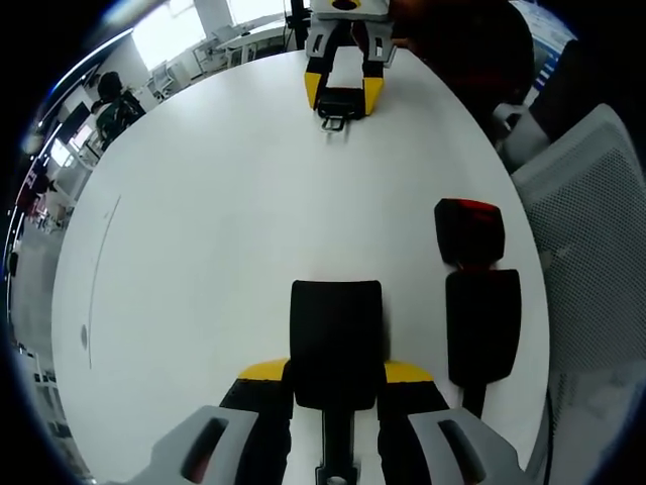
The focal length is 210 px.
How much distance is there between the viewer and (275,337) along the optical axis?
140 millimetres

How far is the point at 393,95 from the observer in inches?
8.93

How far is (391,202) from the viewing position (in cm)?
16.8

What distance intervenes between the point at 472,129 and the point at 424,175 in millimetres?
135

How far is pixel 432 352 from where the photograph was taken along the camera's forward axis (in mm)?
128

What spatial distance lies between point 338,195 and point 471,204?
0.107 metres

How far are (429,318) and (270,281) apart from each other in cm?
11.9

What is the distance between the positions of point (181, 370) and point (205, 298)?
73mm

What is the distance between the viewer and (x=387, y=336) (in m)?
0.135

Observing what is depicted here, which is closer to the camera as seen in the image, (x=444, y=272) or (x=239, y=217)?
(x=444, y=272)

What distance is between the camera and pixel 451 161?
181 mm

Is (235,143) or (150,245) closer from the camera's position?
(150,245)

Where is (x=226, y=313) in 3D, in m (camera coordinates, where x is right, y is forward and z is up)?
(-0.082, 0.148, -0.045)

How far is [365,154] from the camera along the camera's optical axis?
0.188 meters

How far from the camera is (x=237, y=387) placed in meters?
0.071

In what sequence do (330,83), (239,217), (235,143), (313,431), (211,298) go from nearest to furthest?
(313,431) → (211,298) → (239,217) → (235,143) → (330,83)

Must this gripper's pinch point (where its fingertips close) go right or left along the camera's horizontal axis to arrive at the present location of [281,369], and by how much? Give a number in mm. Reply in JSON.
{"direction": "left", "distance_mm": 28}

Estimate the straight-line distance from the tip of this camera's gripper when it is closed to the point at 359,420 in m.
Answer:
0.058

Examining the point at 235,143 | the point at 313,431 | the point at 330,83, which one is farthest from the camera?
the point at 330,83

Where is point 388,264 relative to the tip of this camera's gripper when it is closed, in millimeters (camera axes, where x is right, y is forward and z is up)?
(37, 36, 53)

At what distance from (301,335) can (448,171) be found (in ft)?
0.637

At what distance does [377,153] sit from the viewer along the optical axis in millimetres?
188

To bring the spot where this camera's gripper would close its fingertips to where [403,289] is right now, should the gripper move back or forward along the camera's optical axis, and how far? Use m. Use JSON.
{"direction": "forward", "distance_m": 0.029}

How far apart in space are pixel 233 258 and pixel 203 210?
0.230 feet

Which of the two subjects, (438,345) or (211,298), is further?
(211,298)

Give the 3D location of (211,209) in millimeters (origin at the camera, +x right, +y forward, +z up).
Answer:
(-118, 182, 45)

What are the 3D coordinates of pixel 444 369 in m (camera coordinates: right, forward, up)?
(0.080, 0.122, -0.081)
